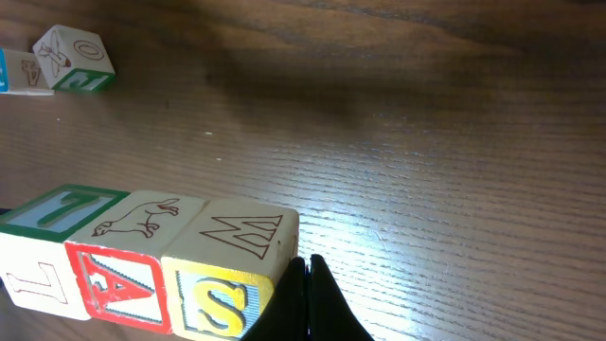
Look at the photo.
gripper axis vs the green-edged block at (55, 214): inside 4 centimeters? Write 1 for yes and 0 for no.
0
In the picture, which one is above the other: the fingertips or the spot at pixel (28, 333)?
the fingertips
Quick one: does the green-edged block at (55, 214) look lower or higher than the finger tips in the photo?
higher
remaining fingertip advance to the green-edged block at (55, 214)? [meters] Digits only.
0.011
